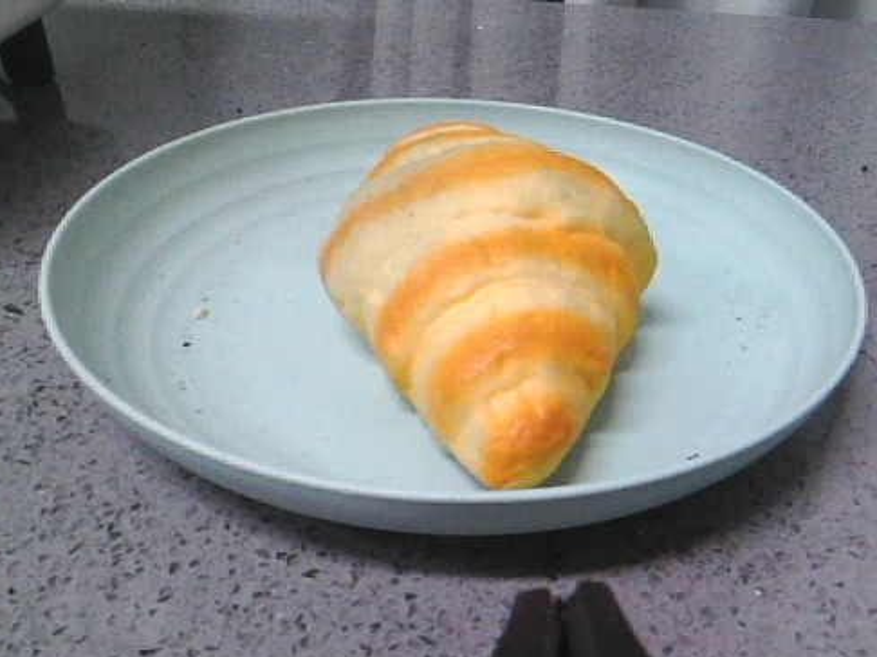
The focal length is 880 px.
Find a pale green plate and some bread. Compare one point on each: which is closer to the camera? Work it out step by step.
Pale green plate: pixel (742, 379), depth ≈ 23.2 cm
Bread: pixel (489, 298), depth ≈ 19.2 cm
Comparison: 19.2 < 23.2
Answer: bread
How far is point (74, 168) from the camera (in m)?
0.307
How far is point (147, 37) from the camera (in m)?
0.426
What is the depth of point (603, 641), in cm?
9.6
